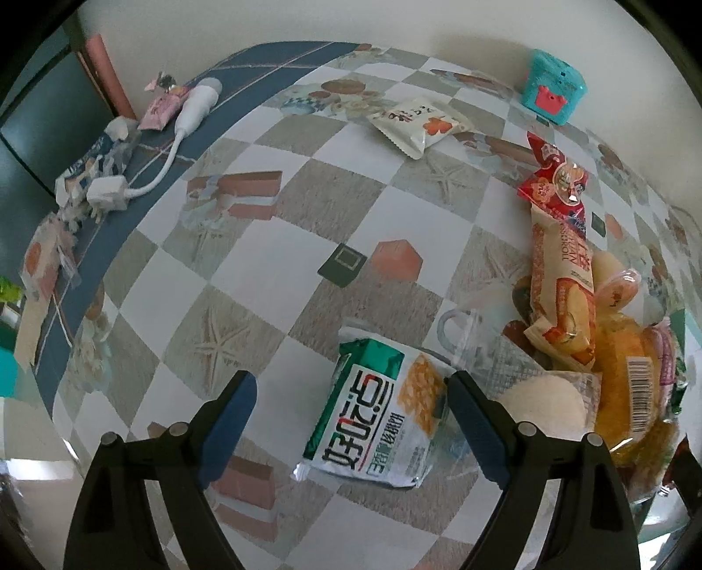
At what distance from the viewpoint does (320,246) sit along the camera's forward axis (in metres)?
0.16

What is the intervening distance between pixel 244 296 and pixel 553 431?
0.18 metres

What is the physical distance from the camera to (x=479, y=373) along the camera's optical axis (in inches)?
5.16

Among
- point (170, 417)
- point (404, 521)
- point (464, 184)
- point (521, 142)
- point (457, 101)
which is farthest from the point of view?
point (457, 101)

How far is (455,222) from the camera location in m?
0.16

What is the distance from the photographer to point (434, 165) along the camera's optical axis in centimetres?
18.3

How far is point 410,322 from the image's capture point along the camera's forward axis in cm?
14.3

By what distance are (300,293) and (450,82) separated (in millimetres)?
332

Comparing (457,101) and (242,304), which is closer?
(242,304)

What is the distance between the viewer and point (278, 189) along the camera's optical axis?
180mm

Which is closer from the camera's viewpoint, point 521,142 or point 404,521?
point 404,521

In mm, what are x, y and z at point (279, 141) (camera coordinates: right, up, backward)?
(-62, 140, -200)

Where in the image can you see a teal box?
(554, 86)

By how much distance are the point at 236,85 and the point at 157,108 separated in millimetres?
117

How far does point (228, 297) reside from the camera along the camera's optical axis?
0.15 meters

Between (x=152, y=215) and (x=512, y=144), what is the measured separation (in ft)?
1.13

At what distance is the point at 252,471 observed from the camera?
11.7 centimetres

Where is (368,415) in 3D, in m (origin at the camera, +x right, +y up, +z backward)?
(0.008, -0.045, -0.101)
